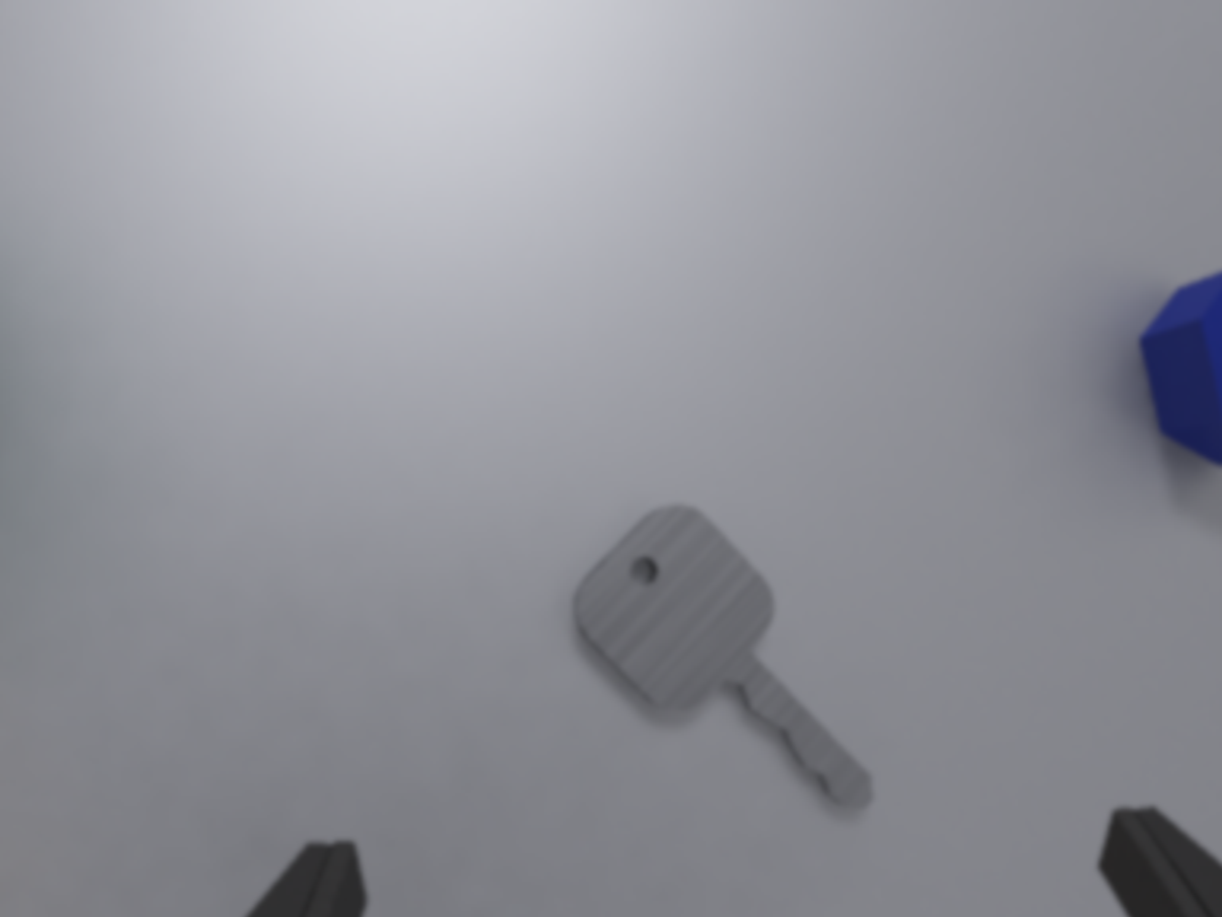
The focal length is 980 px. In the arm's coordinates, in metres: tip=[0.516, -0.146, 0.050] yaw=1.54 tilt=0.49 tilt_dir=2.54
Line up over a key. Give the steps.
Key: at (701, 635)
Spot straight below the gripper: (624, 787)
Gap right in the picture ≈ 0.010 m
Gap up in the picture ≈ 0.021 m
Picture right, in the arm's axes = (cos(yaw), sin(yaw)) = (cos(1.54), sin(1.54)) = (0.031, 1.000)
Picture up, in the arm's axes = (-sin(yaw), cos(yaw)) = (-1.000, 0.031)
Move = gap right · picture right + gap up · picture up = 0.010 · (0.031, 1.000) + 0.021 · (-1.000, 0.031) = (-0.021, 0.011) m
New position = tip + move = (0.516, -0.146) + (-0.021, 0.011) = (0.495, -0.135) m
Distance to move = √((-0.021)² + 0.011²) = 0.024 m
Already lined up (within 0.02 m)? 0.024 ≥ 0.02, so no
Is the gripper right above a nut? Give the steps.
Nut: at (1204, 377)
Spot straight below the gripper: (624, 787)
Gap right in the picture ≈ 0.104 m
Gap up in the picture ≈ 0.061 m
Picture right, in the arm's axes = (cos(yaw), sin(yaw)) = (cos(1.54), sin(1.54)) = (0.031, 1.000)
Picture up, in the arm's axes = (-sin(yaw), cos(yaw)) = (-1.000, 0.031)
Move = gap right · picture right + gap up · picture up = 0.104 · (0.031, 1.000) + 0.061 · (-1.000, 0.031) = (-0.058, 0.106) m
New position = tip + move = (0.516, -0.146) + (-0.058, 0.106) = (0.458, -0.040) m
Distance to move = √((-0.058)² + 0.106²) = 0.121 m
Lined up (within 0.02 m)? 0.121 ≥ 0.02, so no
